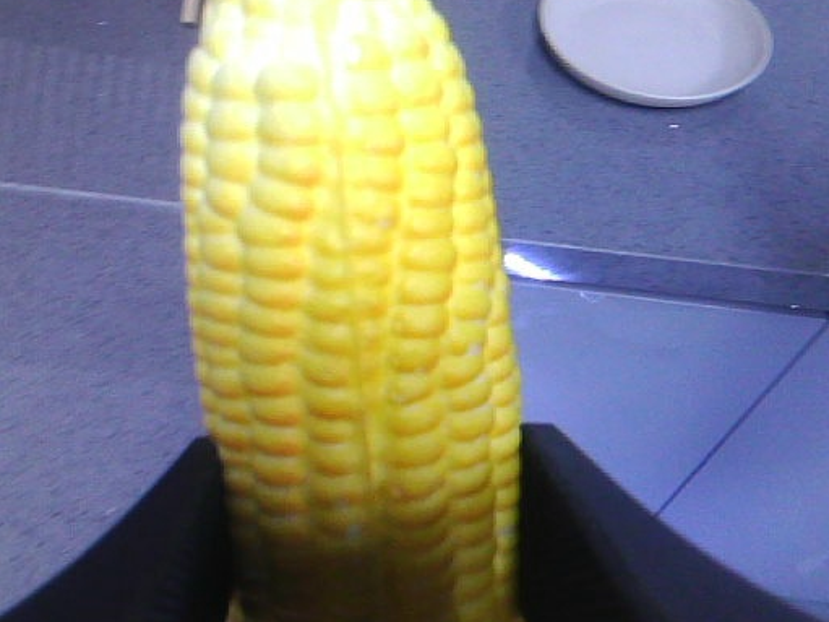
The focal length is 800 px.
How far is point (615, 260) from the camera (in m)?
0.632
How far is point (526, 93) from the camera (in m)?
0.713
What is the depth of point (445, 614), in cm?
10.4
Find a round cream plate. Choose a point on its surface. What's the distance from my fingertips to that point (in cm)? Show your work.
Where the fingertips would meet: at (374, 481), depth: about 12.0 cm
Round cream plate: at (656, 33), depth: about 75.6 cm
Forward = object depth - fingertip depth = 75.6 - 12.0 = 63.6 cm
Right of the fingertips: about 26.6 cm
Down from the fingertips: about -26.4 cm
Distance = sqrt(forward^2 + right^2 + down^2) = sqrt(63.6^2 + 26.6^2 + (-26.4)^2) = 73.8 cm
